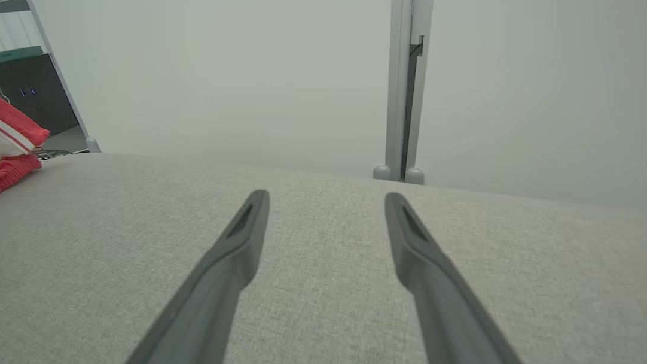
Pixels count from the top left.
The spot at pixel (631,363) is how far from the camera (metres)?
About 0.145 m.
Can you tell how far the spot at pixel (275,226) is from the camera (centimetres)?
About 27.1 cm.
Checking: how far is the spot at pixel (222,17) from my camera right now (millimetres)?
About 603 mm.
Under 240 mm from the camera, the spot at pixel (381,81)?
Nope.
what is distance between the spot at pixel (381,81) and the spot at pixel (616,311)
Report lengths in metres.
About 0.477 m.
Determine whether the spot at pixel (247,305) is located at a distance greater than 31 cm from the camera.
Nope.
